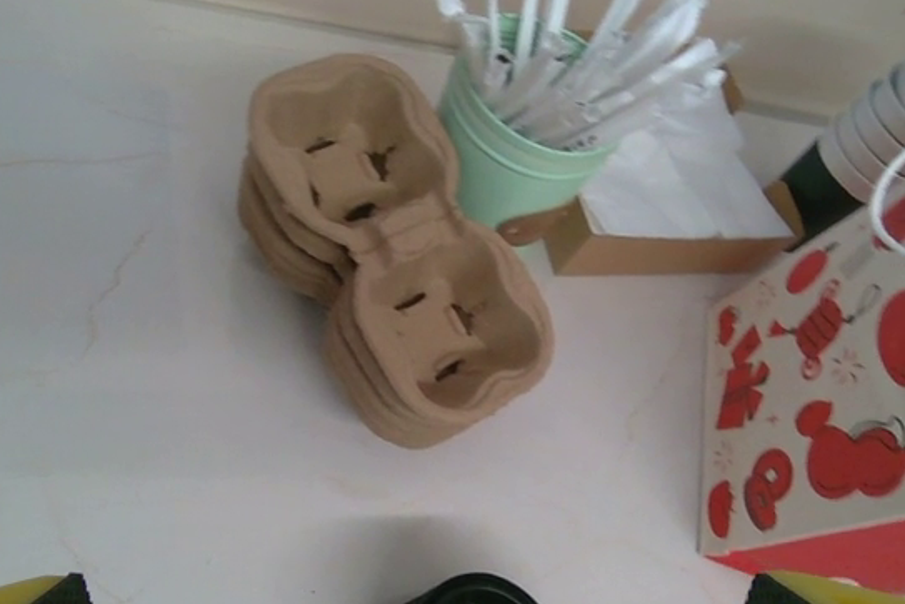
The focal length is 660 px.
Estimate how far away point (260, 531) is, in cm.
38.1
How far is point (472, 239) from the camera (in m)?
0.371
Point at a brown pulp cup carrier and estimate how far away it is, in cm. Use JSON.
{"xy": [440, 317], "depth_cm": 39.3}
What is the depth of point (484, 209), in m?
0.400
